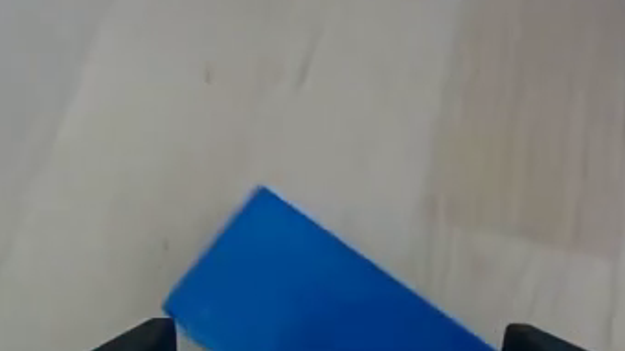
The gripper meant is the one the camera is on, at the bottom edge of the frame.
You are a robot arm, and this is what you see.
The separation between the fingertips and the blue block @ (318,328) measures 11 millimeters.
